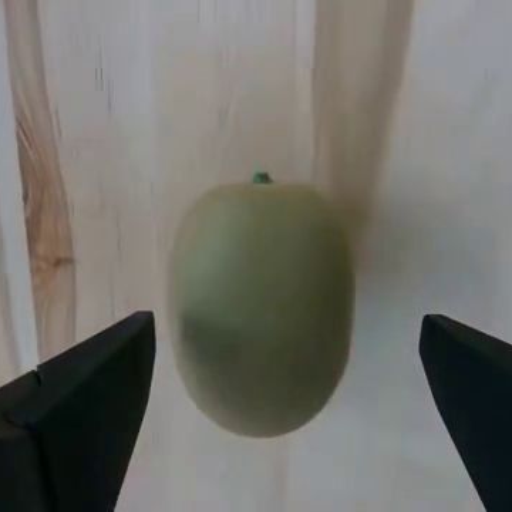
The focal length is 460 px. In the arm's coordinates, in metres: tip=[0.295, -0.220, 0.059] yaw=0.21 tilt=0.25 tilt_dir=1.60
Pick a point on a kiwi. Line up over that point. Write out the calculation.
Kiwi: pixel (260, 306)
Going straight down, the gripper lands at: (283, 332)
Offset right in the image ≈ -0.007 m
Offset up in the image ≈ 0.007 m
Image right, in the arm's axes = (cos(yaw), sin(yaw)) = (cos(0.21), sin(0.21)) = (0.978, 0.208)
Image up, in the arm's axes = (-sin(yaw), cos(yaw)) = (-0.208, 0.978)
Move = offset right × image right + offset up × image up = -0.007 × (0.978, 0.208) + 0.007 × (-0.208, 0.978) = (-0.008, 0.005) m
Target = tip + move = (0.295, -0.220) + (-0.008, 0.005) = (0.287, -0.215) m
Distance to move = √((-0.008)² + 0.005²) = 0.009 m
Lined up to begin with (within 0.02 m)? 0.009 < 0.02, so yes
